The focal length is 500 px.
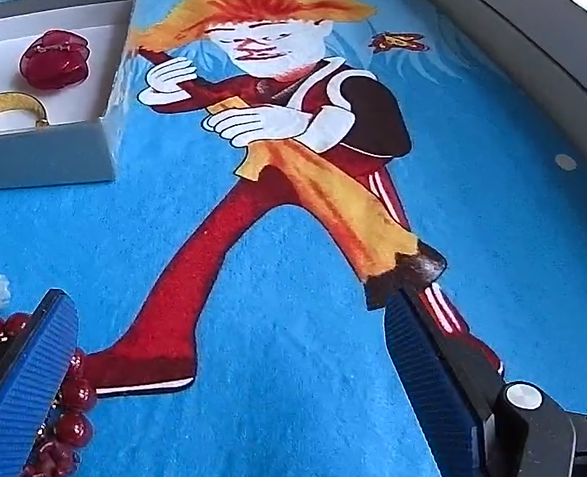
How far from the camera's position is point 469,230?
19.7cm

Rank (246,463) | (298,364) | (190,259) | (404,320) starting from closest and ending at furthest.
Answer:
(404,320) → (246,463) → (298,364) → (190,259)

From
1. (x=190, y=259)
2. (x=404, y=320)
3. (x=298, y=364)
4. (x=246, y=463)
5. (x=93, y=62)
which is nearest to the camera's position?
(x=404, y=320)

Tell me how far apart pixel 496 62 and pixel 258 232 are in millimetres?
215

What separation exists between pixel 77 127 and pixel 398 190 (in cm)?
13.5

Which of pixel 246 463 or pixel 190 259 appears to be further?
pixel 190 259

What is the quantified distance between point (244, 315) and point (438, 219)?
0.294 feet

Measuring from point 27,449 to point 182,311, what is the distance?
0.297 feet

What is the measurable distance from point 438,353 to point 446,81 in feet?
0.733

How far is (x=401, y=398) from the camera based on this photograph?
149mm

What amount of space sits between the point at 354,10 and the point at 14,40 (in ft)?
0.817

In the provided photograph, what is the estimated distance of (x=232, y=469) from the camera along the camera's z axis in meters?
0.132

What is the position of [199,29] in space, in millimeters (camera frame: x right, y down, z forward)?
(-60, -136, 301)

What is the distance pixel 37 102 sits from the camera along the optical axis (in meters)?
0.224

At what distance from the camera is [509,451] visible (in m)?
0.072

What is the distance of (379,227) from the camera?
7.71 inches

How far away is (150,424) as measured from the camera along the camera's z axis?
13.8 cm

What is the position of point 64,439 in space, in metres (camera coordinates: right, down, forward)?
(-0.063, 0.060, 0.124)

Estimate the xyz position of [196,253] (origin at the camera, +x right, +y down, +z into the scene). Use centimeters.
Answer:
(-3.6, 0.6, 18.3)

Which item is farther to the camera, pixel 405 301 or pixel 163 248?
pixel 163 248

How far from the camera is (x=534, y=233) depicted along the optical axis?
197mm

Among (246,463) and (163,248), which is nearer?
(246,463)

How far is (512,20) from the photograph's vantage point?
271 mm
